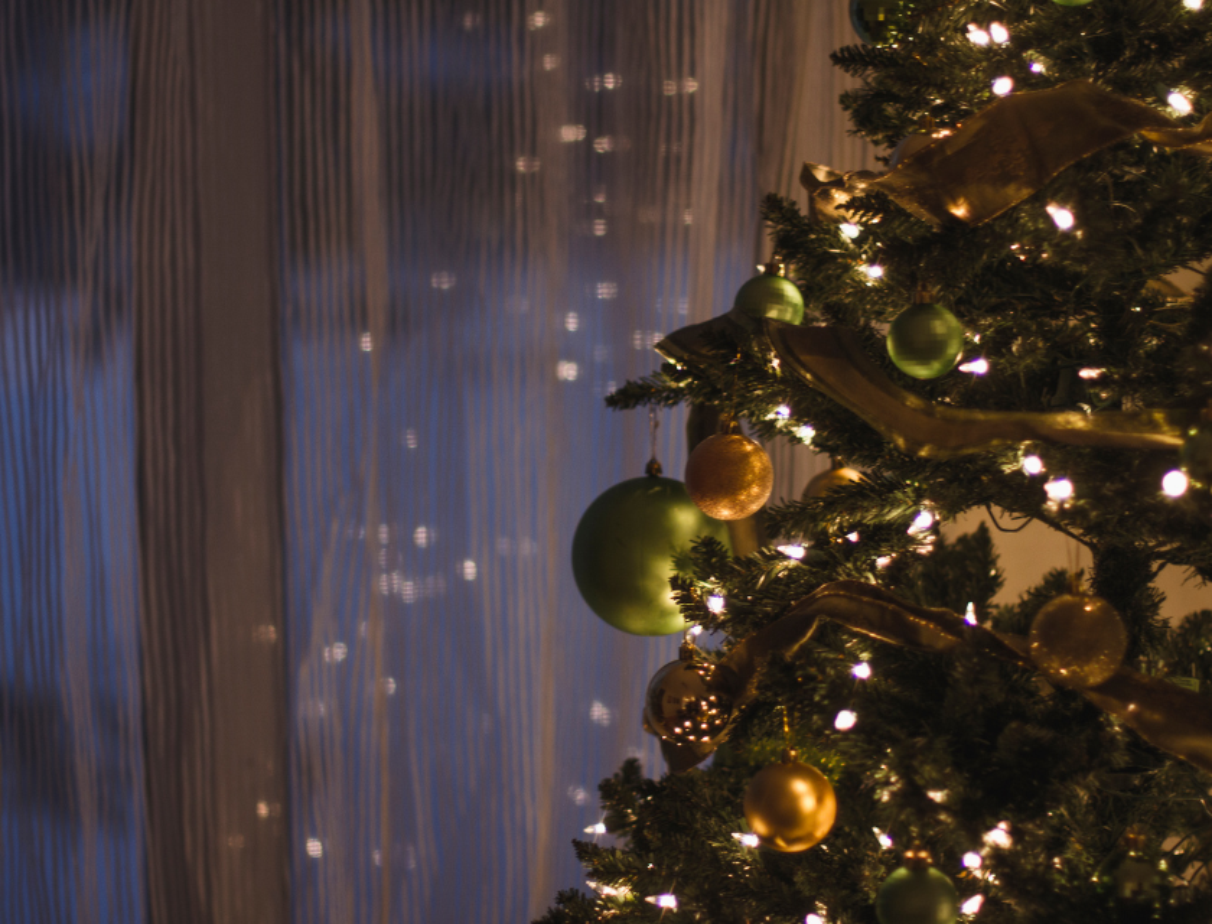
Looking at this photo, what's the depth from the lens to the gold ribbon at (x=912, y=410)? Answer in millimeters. 709
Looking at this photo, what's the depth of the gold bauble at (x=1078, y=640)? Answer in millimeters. 683
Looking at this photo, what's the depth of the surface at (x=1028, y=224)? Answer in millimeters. 731
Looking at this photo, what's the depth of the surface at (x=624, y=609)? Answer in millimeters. 984
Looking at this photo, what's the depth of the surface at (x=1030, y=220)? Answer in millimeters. 731
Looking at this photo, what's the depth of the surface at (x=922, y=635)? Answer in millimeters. 716
